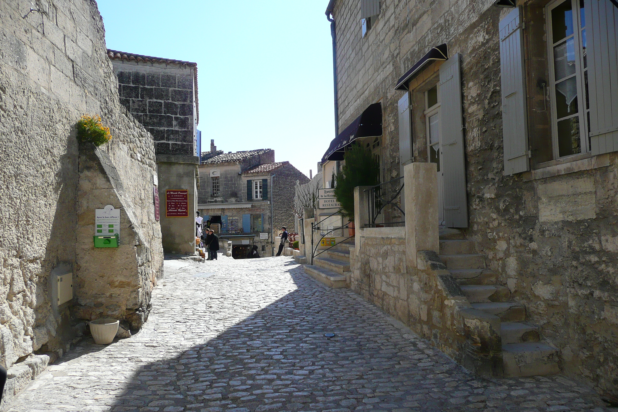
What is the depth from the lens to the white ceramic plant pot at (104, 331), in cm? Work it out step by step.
Edges: (89, 325), (118, 325)
Physical size across the line of sight ≈ 30.7 cm
Size in pixels = 118 - 89 = 29 px
Focal length ≈ 430 px
Depth = focal length × physical size / size in pixels = 430 × 30.7 / 29 = 455.2 cm
